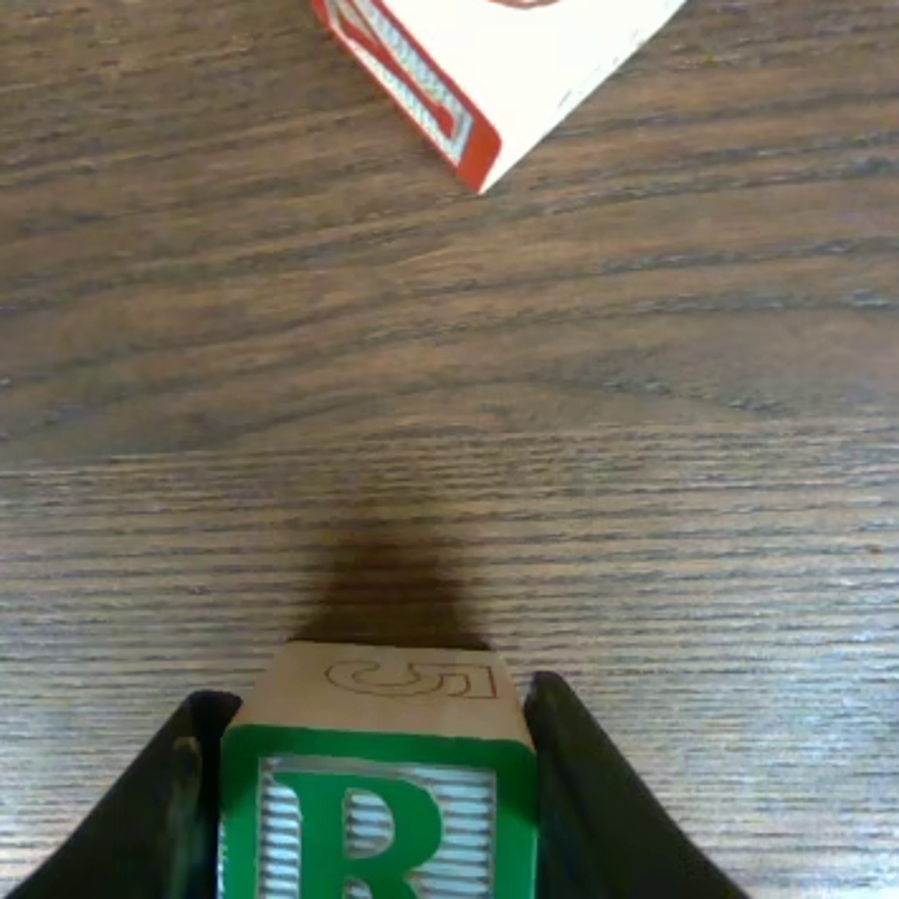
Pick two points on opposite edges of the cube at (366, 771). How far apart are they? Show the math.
True size ≈ 2.9 cm
Opposite edges: (221, 771), (535, 771)
Size in the image = 535 − 221 = 314 px
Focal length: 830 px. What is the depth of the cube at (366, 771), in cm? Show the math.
Distance = focal length × true size ÷ size in the image = 830 × 2.9 ÷ 314 = 7.7 cm
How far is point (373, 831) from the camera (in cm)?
7.9
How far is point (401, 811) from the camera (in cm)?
7.9
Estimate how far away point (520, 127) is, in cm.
7.7
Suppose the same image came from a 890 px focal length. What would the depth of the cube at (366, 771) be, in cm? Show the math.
Distance = focal length × true size ÷ size in the image = 890 × 2.9 ÷ 314 = 8.2 cm
